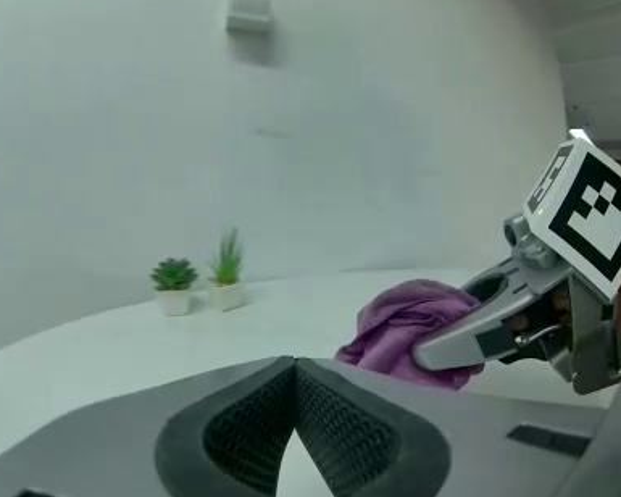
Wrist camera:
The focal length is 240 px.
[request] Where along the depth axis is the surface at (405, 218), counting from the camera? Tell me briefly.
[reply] It's about 65.0 cm away.
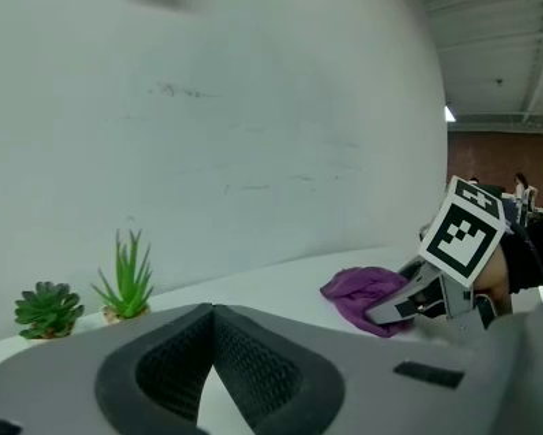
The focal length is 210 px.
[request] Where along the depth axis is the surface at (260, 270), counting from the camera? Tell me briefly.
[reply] It's about 40.5 cm away.
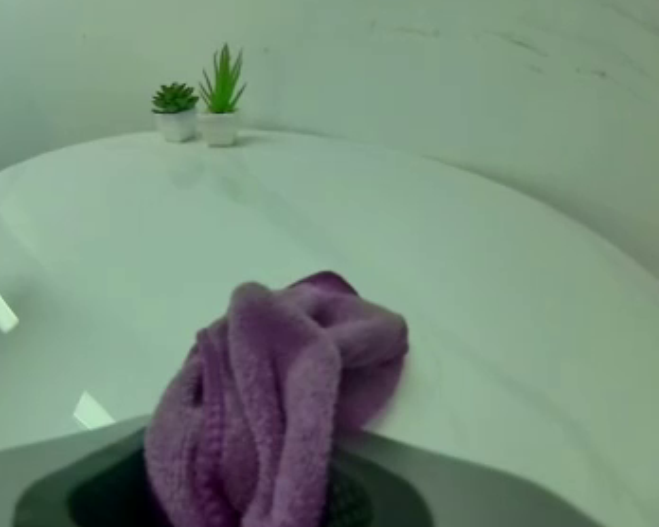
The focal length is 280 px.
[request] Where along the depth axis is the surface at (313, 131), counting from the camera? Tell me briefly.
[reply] It's about 44.2 cm away.
